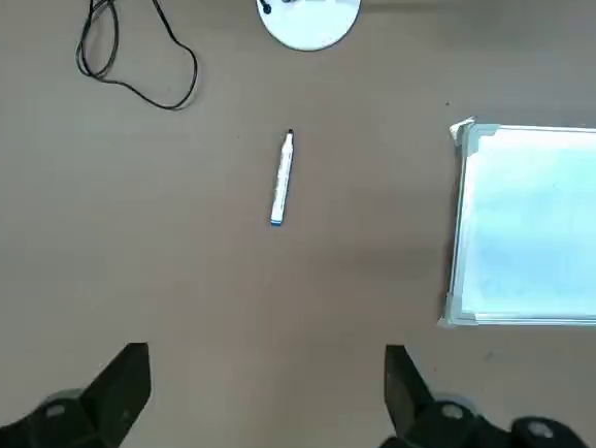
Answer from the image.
<question>Can you estimate how far the surface at column 541, row 223 is from the surface at column 320, row 363? In mm, please.</question>
<answer>About 390 mm</answer>
<question>What's the z-distance of the surface at column 158, row 158 from the camera? In mm, please.</question>
<answer>About 560 mm</answer>
<question>Estimate how far the surface at column 454, row 423 lies from the surface at column 97, row 176 in the physical scene. In mm, please.</question>
<answer>About 579 mm</answer>
<question>What distance is the marker near column 284, row 179 from the camera at? In mm, please.</question>
<answer>About 563 mm</answer>
<question>Guess how far the surface at column 97, row 176 is from the lens. In mm, please.</question>
<answer>About 560 mm</answer>
